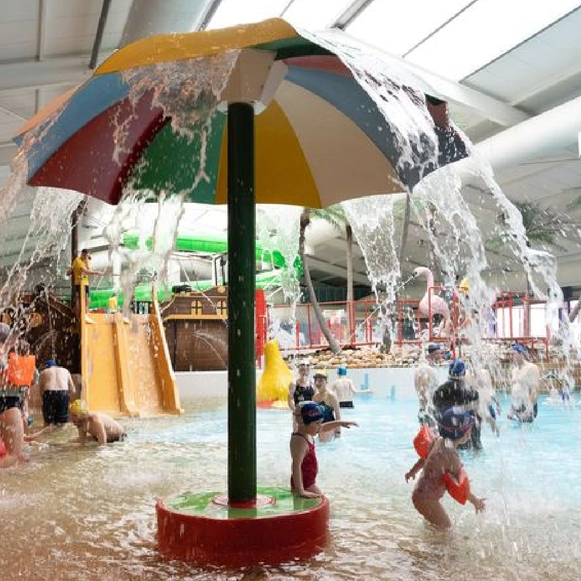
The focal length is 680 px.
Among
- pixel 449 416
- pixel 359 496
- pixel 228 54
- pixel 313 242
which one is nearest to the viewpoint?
pixel 228 54

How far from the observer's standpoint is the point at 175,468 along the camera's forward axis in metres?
6.31

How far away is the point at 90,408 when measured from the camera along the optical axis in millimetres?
10952

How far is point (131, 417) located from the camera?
10754 millimetres

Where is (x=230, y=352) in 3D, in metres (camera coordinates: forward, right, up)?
(3.95, -0.35, -0.36)

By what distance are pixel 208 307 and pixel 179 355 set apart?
4.29ft

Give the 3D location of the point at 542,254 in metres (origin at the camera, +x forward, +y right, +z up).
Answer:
(5.72, 2.10, 0.30)

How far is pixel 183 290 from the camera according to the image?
18131mm

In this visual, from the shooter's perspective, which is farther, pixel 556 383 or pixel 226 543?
pixel 556 383

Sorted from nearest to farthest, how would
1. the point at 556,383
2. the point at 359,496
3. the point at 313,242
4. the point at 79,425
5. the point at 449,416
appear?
1. the point at 449,416
2. the point at 359,496
3. the point at 79,425
4. the point at 556,383
5. the point at 313,242

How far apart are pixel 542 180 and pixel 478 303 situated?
16.6 meters

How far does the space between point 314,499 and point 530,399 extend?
615 centimetres

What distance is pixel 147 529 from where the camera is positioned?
404 centimetres

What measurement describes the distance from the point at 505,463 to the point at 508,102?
447 inches

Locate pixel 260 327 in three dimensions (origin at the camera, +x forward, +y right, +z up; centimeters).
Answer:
(1500, -66, -81)

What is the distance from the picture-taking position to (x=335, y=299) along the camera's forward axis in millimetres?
41526

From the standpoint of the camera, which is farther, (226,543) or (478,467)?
(478,467)

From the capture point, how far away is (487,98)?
15.3m

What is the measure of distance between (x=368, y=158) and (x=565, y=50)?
1038cm

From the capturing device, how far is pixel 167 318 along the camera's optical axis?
15.6m

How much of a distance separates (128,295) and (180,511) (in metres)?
4.57

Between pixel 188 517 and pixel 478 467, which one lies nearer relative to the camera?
pixel 188 517

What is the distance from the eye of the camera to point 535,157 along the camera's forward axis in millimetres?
15156
